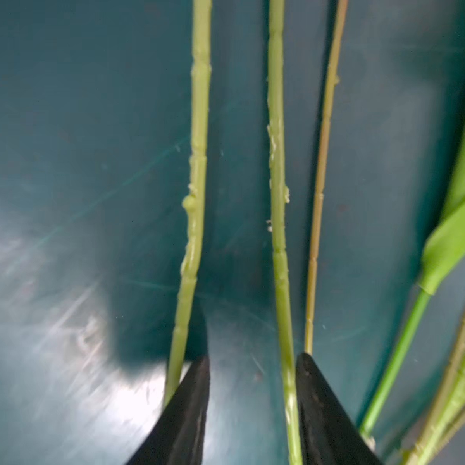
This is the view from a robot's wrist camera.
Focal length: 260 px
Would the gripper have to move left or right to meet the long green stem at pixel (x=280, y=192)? Right.
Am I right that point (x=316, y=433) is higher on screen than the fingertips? No.
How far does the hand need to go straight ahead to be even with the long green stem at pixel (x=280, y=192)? 0.026 metres.
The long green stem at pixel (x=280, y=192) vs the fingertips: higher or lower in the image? Higher.
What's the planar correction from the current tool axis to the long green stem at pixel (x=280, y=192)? Right by 0.010 metres, then up by 0.056 metres.
